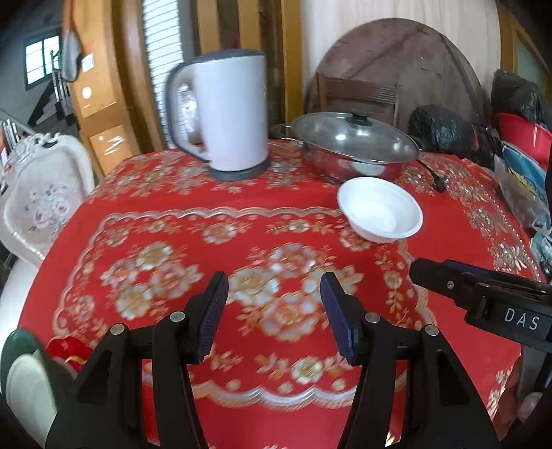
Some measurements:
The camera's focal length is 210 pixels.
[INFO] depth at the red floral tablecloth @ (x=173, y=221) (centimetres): 32.6
